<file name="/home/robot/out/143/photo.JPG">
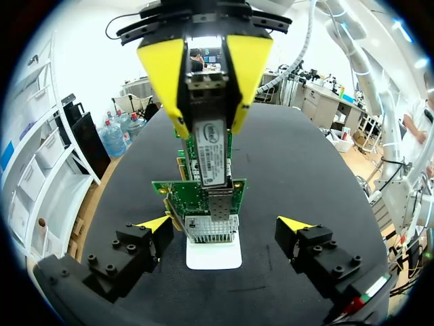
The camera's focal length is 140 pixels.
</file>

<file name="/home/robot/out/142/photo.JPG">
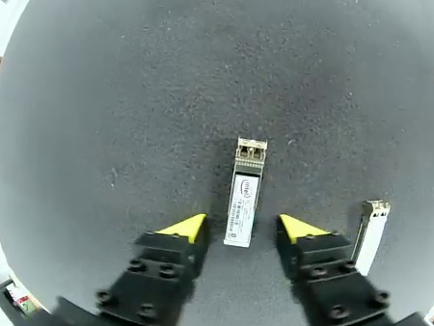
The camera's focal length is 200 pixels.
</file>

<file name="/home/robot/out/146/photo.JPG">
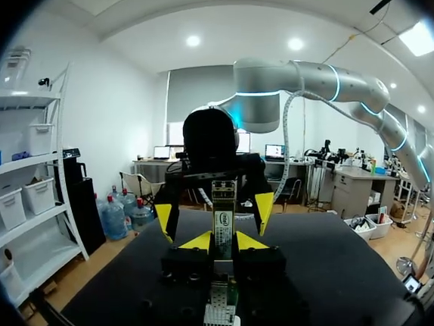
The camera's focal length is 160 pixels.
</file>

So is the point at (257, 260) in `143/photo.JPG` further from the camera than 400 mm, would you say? No.
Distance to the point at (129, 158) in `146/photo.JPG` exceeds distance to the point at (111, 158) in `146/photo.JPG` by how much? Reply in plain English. From the viewpoint, the point at (129, 158) in `146/photo.JPG` is farther than the point at (111, 158) in `146/photo.JPG` by approximately 403 mm.
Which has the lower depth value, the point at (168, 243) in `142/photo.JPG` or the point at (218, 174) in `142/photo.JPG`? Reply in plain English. In the comparison between the point at (168, 243) in `142/photo.JPG` and the point at (218, 174) in `142/photo.JPG`, the closer to the camera is the point at (168, 243) in `142/photo.JPG`.
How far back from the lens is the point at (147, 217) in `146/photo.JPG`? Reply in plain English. The range from the camera to the point at (147, 217) in `146/photo.JPG` is 1341 mm.
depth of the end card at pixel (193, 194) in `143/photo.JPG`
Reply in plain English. By my estimate, the end card at pixel (193, 194) in `143/photo.JPG` is 106 mm from the camera.
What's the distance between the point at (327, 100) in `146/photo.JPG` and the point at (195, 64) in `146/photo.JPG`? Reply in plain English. Going straight from the point at (327, 100) in `146/photo.JPG` to the point at (195, 64) in `146/photo.JPG` covers 3040 mm.
